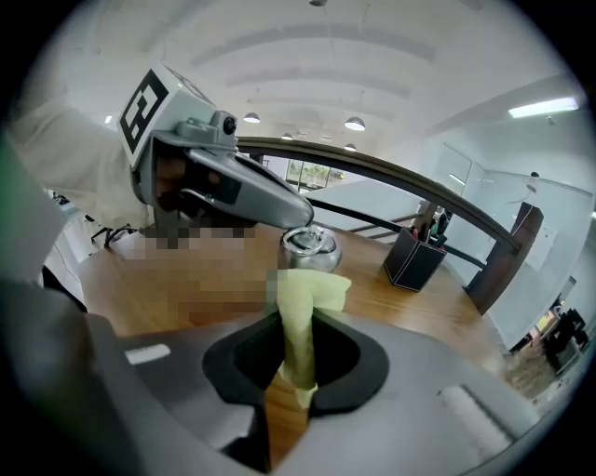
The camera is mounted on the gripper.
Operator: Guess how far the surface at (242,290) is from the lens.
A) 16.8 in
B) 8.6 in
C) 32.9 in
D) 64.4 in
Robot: B
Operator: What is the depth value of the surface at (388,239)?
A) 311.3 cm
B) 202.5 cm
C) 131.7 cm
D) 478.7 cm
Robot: B
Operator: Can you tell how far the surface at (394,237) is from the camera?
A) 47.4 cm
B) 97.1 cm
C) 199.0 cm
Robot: C
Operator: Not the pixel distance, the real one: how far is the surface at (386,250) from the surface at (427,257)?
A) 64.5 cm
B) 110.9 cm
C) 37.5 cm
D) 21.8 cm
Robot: D
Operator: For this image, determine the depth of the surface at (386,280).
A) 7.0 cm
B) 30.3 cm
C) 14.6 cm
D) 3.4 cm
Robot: B
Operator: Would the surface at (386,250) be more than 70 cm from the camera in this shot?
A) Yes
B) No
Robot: B
